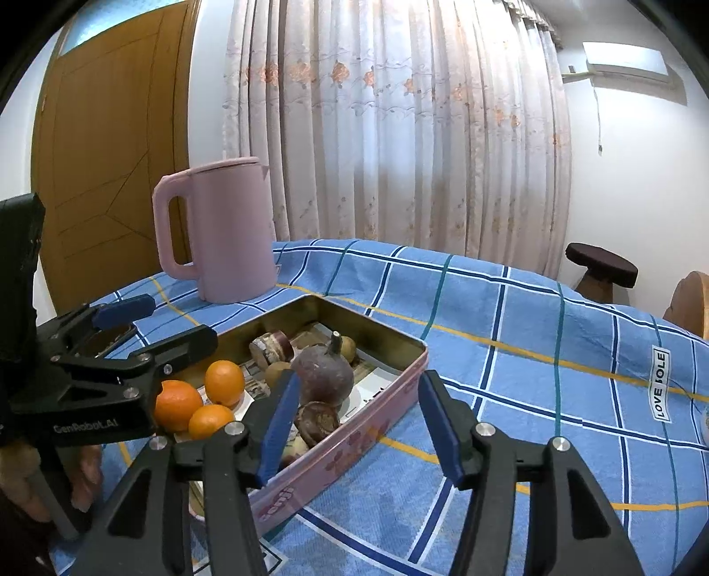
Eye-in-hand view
measured depth of the spot at pixel (382,200) ... 46 inches
measured depth of the spot at pixel (249,425) ... 3 inches
measured depth of the spot at pixel (302,219) ... 39 inches
